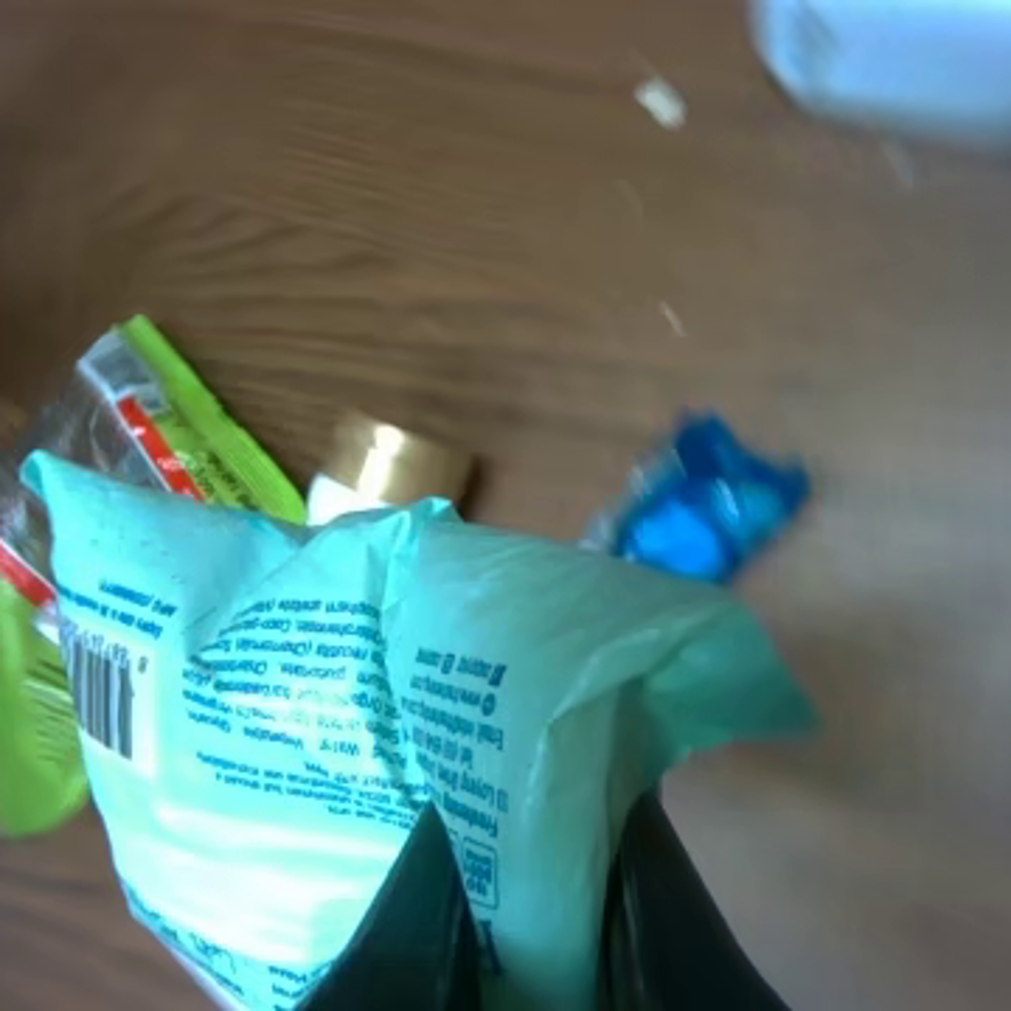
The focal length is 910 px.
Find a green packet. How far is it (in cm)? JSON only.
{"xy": [139, 422], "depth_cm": 35.8}
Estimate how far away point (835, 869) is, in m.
0.275
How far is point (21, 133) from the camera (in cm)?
46.8
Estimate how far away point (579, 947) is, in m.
0.072
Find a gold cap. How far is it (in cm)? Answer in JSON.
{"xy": [394, 464], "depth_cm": 30.4}
